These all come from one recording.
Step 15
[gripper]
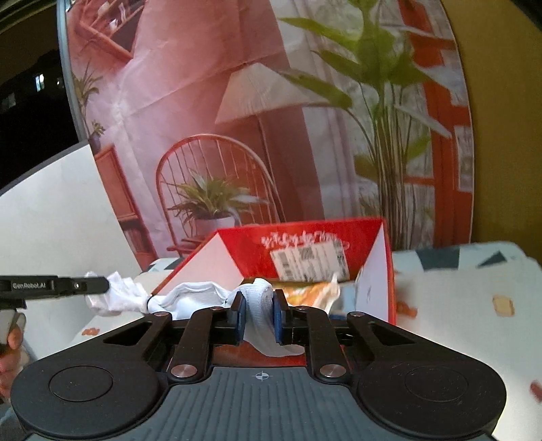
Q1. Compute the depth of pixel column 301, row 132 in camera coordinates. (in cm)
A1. ~55.3 cm.

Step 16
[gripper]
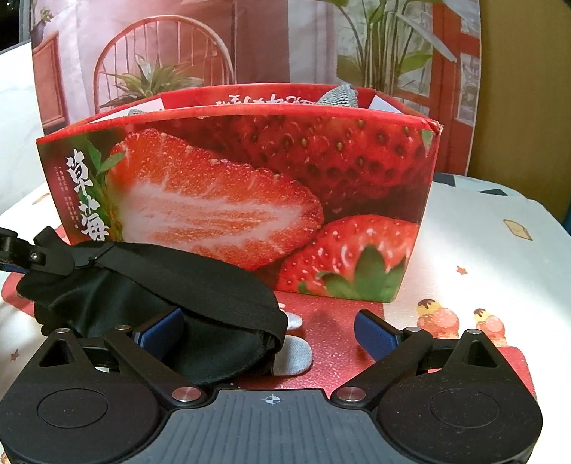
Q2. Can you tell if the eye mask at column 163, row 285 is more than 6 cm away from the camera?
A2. Yep.

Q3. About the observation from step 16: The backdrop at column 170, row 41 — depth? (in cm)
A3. ~49.3 cm.

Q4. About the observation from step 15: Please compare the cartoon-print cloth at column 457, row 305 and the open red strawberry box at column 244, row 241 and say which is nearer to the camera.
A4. The cartoon-print cloth.

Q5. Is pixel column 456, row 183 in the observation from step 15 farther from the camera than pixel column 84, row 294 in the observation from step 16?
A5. Yep.

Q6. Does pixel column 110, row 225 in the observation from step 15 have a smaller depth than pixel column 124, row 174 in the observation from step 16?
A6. Nope.

